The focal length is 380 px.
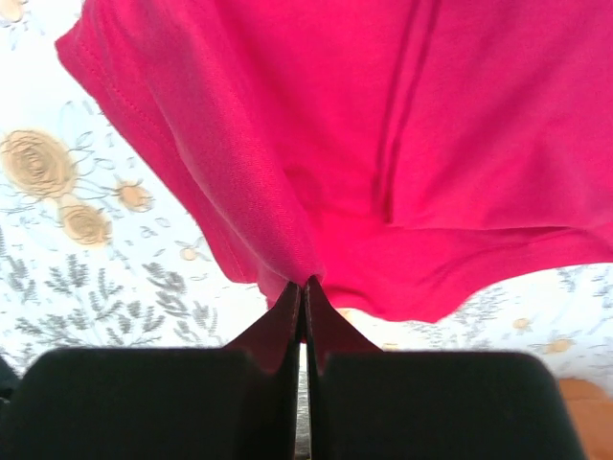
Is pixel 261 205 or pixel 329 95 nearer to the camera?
pixel 261 205

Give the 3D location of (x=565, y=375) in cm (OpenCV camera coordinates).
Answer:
(20.7, 11.3, 29.8)

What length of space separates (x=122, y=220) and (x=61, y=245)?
0.148ft

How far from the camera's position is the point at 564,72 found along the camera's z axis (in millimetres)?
187

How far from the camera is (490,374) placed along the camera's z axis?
0.106ft

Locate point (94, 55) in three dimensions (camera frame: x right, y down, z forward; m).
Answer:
(-0.090, -0.076, 0.157)

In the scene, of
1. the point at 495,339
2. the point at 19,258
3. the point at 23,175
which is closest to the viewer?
the point at 23,175

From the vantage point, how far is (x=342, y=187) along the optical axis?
218 mm

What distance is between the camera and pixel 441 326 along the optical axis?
0.272 meters

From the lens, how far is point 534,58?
18.4 cm

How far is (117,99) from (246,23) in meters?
0.068

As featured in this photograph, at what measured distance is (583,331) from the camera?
10.92 inches

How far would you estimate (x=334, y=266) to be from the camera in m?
0.235

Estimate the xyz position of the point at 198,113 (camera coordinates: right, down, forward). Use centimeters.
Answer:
(-3.8, -4.3, 13.3)

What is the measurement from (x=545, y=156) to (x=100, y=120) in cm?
24.1

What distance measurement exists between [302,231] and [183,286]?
142 millimetres

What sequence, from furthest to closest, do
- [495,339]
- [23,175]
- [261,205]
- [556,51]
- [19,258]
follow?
1. [495,339]
2. [19,258]
3. [23,175]
4. [556,51]
5. [261,205]

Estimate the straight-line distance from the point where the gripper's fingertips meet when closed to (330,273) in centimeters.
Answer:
8.9

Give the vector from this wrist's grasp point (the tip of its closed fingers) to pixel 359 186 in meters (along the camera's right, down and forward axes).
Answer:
(0.032, -0.047, 0.068)

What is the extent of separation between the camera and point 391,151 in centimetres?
20.9

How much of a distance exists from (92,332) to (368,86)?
0.247 m

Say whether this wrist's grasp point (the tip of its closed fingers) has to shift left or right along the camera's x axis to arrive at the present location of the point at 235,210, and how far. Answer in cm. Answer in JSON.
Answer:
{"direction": "left", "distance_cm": 2.5}

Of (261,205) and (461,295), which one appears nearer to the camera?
(261,205)

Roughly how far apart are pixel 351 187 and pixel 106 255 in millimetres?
160

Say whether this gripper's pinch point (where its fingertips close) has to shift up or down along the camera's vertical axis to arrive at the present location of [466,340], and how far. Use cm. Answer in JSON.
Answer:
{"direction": "down", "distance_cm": 6.0}

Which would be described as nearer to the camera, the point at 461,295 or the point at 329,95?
the point at 329,95

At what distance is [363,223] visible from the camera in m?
0.227
